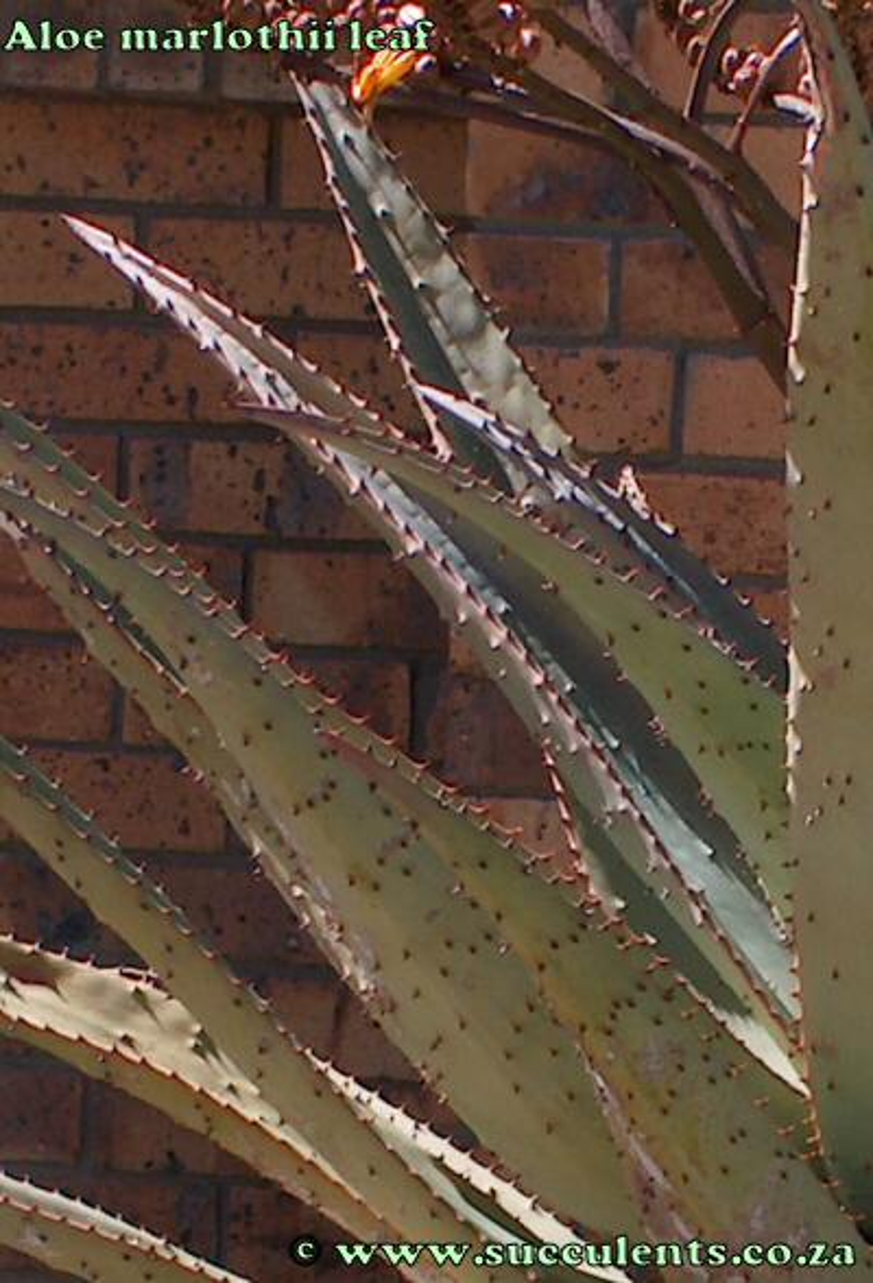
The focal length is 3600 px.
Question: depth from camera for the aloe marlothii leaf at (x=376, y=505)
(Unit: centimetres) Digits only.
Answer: 241

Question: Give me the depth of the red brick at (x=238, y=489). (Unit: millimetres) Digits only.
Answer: 3008

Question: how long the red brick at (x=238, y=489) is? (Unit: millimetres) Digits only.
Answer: 205

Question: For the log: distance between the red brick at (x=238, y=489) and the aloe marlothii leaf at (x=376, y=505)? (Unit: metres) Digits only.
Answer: 0.62

